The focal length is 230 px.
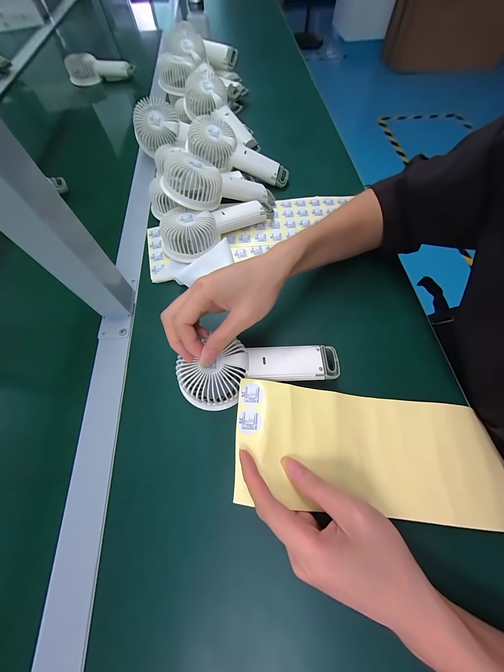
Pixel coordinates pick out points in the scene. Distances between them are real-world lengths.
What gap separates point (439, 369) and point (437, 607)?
0.214 meters

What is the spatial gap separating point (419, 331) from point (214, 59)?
796 millimetres

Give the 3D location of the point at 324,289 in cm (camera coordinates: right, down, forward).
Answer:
(10.6, -6.7, 33.5)

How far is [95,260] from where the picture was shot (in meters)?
0.245

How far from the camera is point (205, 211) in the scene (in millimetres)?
350

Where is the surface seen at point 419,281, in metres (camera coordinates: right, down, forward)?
(0.334, -0.110, 0.461)

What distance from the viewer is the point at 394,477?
0.227 meters

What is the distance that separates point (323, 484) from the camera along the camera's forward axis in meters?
0.196

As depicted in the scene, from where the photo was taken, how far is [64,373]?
705 millimetres

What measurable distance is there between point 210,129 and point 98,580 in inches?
29.14

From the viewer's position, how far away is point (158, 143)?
427 mm

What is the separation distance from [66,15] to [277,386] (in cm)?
210.5

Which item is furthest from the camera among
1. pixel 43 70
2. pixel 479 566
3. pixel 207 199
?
pixel 43 70

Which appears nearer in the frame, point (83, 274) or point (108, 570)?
point (83, 274)

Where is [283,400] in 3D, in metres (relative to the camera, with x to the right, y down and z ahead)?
(0.033, 0.068, 0.244)

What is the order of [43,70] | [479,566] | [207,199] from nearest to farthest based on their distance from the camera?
[479,566] → [207,199] → [43,70]

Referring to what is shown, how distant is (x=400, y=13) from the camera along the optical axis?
1.540 metres

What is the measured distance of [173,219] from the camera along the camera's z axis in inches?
13.14

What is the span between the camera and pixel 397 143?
5.635ft

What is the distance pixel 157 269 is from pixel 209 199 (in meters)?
0.131

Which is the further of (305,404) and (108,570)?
(108,570)

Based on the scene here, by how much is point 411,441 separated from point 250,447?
6.72 inches

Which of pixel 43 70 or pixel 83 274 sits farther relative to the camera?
pixel 43 70
